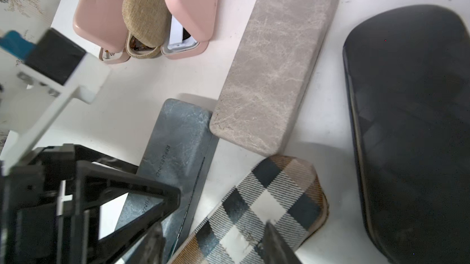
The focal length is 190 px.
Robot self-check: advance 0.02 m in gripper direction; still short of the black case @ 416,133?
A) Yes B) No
A)

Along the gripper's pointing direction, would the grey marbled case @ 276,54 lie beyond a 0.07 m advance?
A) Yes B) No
A)

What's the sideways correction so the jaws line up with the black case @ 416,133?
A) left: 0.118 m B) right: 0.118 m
B)

